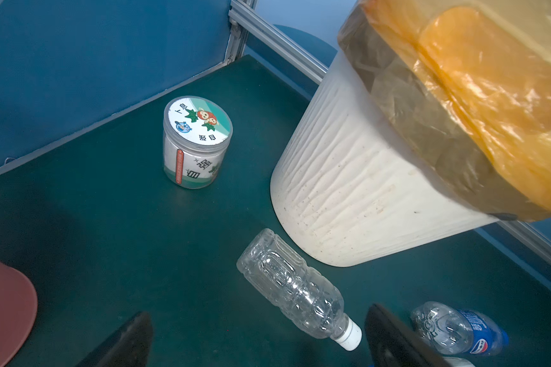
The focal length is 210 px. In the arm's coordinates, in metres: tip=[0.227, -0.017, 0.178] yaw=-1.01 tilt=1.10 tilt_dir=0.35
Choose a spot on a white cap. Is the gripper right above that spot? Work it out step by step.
White cap: at (349, 339)
Going straight down, the gripper lands at: (193, 330)
Gap right in the picture ≈ 0.164 m
Gap up in the picture ≈ -0.007 m
Picture right, in the arm's axes = (cos(yaw), sin(yaw)) = (cos(-1.01), sin(-1.01)) = (0.532, -0.847)
Picture up, in the arm's axes = (-sin(yaw), cos(yaw)) = (0.847, 0.532)
Move = gap right · picture right + gap up · picture up = 0.164 · (0.532, -0.847) + (-0.007) · (0.847, 0.532) = (0.081, -0.143) m
Target = tip + move = (0.227, -0.017) + (0.081, -0.143) = (0.308, -0.160) m
Distance to move = √(0.081² + (-0.143)²) = 0.164 m
Lined up (within 0.02 m)? 0.164 ≥ 0.02, so no
